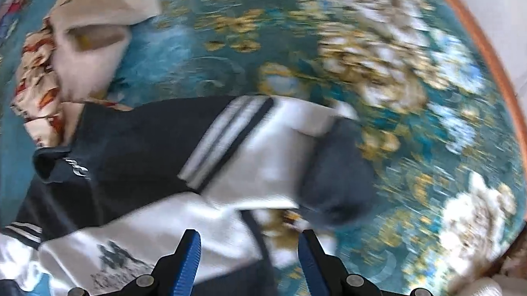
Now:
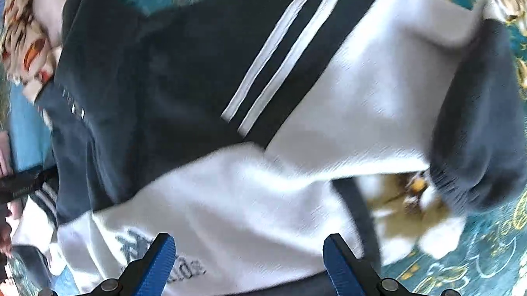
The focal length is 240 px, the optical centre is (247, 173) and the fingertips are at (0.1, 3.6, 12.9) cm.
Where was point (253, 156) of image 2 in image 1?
[194, 198]
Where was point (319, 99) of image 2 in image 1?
[234, 166]
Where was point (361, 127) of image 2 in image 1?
[258, 182]
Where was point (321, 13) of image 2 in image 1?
[237, 121]
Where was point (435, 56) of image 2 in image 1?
[305, 141]
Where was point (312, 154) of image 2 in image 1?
[229, 197]
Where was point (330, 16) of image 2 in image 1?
[242, 122]
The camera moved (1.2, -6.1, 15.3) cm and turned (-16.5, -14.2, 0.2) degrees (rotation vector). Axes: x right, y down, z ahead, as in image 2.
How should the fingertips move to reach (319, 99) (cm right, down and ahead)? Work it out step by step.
In image 1: (234, 166)
Lens distortion: too large to triangulate
Depth ~ 14.5 cm
Right of the camera ~ 4.6 cm
Down from the camera ~ -4.8 cm
Offset = (right, down, depth) - fingertips = (4.6, -4.8, 14.5) - (0.1, 3.6, 12.9) = (4.5, -8.4, 1.6) cm
Would closing now pinch that exact spot? no
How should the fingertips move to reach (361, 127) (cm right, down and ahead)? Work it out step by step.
In image 1: (258, 182)
Lens distortion: too large to triangulate
Depth ~ 13.5 cm
Right of the camera ~ 7.1 cm
Down from the camera ~ -2.9 cm
Offset = (right, down, depth) - fingertips = (7.1, -2.9, 13.5) - (0.1, 3.6, 12.9) = (7.0, -6.5, 0.6) cm
Would closing now pinch that exact spot? no
